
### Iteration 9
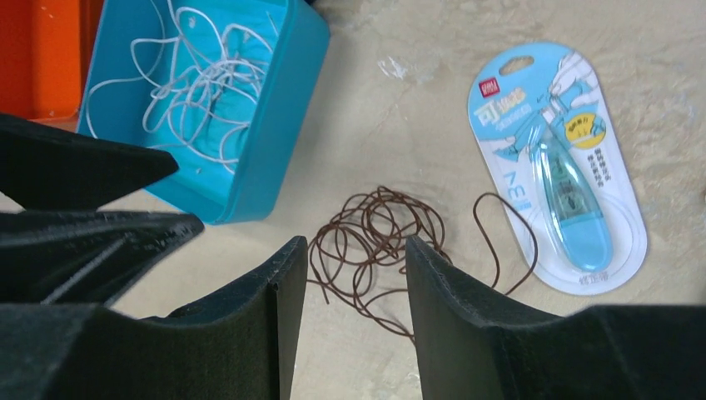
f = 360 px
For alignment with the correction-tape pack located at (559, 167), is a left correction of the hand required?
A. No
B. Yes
A
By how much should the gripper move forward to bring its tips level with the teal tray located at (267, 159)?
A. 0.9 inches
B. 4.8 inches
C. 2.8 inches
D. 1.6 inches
B

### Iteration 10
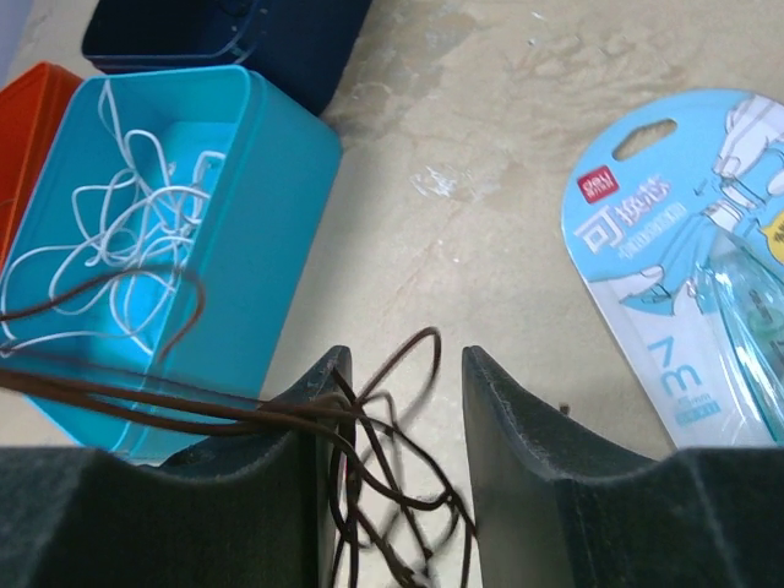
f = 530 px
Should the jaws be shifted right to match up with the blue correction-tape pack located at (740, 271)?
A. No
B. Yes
B

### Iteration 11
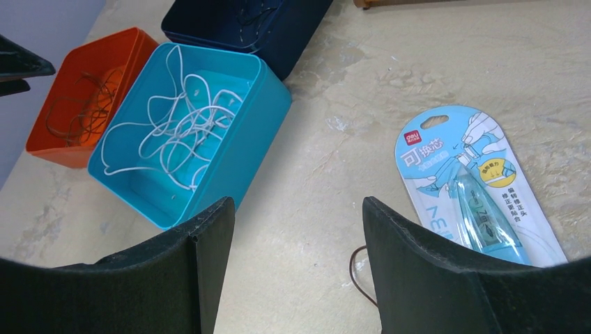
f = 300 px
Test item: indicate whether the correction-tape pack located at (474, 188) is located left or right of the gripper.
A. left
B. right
B
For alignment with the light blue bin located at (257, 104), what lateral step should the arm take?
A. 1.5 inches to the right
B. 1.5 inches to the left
B
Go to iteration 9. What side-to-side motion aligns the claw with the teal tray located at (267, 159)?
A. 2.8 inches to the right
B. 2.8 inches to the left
B
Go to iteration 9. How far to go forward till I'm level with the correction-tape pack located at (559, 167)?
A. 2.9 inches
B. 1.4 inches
A
